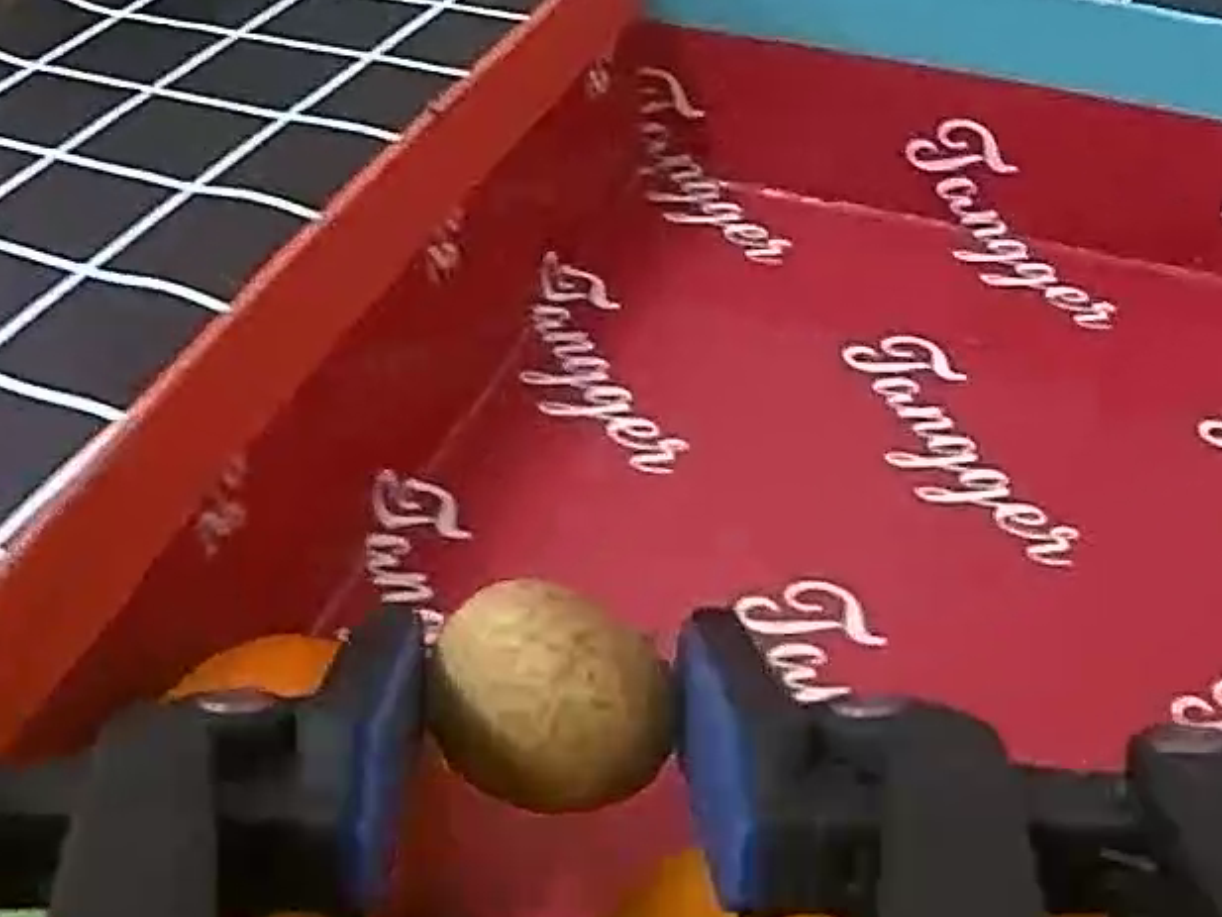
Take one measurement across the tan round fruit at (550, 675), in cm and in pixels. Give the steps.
Physical size ≈ 2.1 cm
Endpoints: (550, 585), (550, 811)
Apparent size = 811 − 585 = 226 px
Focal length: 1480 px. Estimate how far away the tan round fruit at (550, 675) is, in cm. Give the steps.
Depth = focal length × physical size ÷ apparent size = 1480 × 2.1 ÷ 226 = 13.8 cm
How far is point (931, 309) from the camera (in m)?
0.287
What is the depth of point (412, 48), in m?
0.405
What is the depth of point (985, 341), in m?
0.278
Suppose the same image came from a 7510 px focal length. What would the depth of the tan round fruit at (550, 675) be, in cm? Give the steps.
Depth = focal length × physical size ÷ apparent size = 7510 × 2.1 ÷ 226 = 69.8 cm
